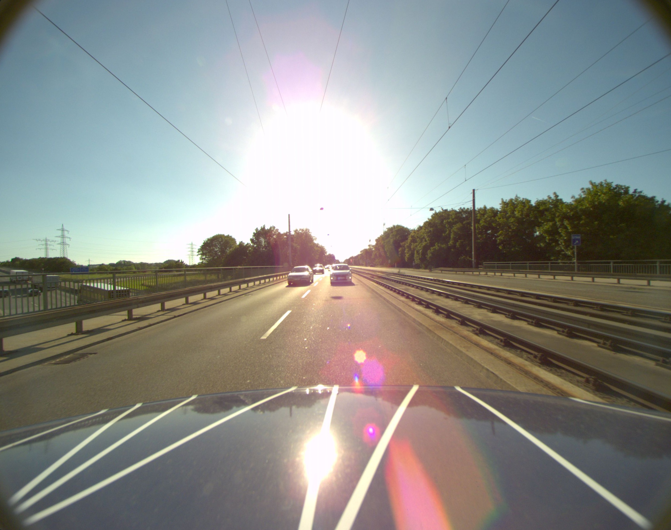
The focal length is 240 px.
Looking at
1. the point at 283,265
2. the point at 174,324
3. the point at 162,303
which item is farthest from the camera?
the point at 283,265

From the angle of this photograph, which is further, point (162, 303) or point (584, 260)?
point (584, 260)

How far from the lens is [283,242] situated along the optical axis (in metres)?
54.6

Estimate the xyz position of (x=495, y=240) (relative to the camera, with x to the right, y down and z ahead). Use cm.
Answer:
(2205, -384, 3275)

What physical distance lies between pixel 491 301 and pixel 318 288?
9.88 metres

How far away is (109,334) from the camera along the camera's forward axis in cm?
593

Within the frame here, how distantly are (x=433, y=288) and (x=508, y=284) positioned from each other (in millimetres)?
6678

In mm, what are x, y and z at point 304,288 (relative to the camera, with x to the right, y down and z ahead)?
(-2166, 1424, 15724)

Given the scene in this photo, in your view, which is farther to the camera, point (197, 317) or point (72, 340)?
point (197, 317)

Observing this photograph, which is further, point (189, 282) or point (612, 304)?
point (189, 282)

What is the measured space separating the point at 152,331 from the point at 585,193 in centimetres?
3926

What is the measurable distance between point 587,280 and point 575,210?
7.99 metres

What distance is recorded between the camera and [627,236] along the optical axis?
2168 cm

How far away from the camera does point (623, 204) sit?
62.4 feet

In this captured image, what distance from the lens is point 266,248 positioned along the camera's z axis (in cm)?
5300

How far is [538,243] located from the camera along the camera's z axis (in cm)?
2692

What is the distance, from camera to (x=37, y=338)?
4495mm

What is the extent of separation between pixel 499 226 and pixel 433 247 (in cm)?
1460

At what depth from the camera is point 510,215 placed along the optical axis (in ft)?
107

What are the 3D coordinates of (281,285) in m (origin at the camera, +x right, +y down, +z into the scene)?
(-4.47, 1.45, 18.88)

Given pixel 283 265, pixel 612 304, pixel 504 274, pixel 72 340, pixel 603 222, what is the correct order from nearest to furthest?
pixel 72 340
pixel 612 304
pixel 603 222
pixel 504 274
pixel 283 265

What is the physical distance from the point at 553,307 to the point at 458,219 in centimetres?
4213

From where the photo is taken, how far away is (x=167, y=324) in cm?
714
